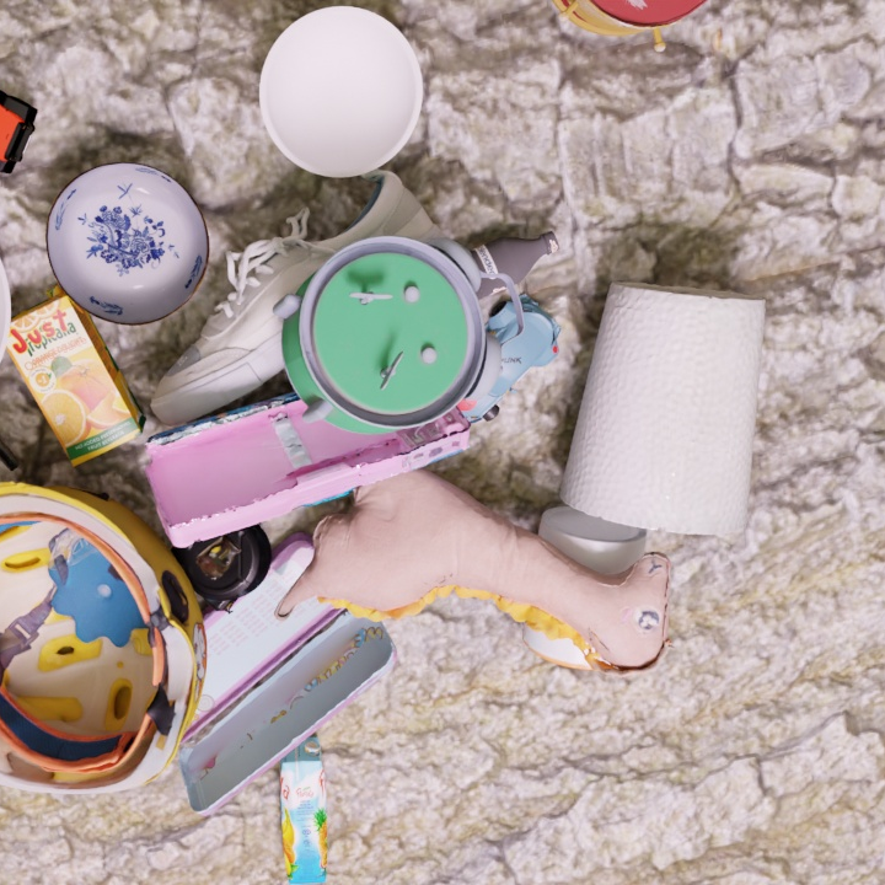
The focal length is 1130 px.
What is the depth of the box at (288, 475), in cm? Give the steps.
Edges: (156, 510), (462, 413)
Real span ≈ 22.5 cm
Span in the image = √((462 - 156)² + (510 - 413)²) = 321 px
Depth = focal length × real span / span in the image = 1130 × 22.5 / 321 = 79.2 cm
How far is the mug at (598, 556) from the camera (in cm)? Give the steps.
Edges: (597, 518), (553, 663)
Real span ≈ 11.8 cm
Span in the image = √((597 - 553)² + (663 - 518)²) = 152 px
Depth = focal length × real span / span in the image = 1130 × 11.8 / 152 = 87.7 cm
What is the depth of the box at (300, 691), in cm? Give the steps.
Edges: (186, 796), (384, 625)
Real span ≈ 21.0 cm
Span in the image = √((384 - 186)² + (796 - 625)²) = 262 px
Depth = focal length × real span / span in the image = 1130 × 21.0 / 262 = 90.6 cm
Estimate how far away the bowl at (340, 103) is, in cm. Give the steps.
Edges: (340, 6), (340, 178)
Real span ≈ 11.9 cm
Span in the image = 178 - 6 = 172 px
Depth = focal length × real span / span in the image = 1130 × 11.9 / 172 = 78.2 cm
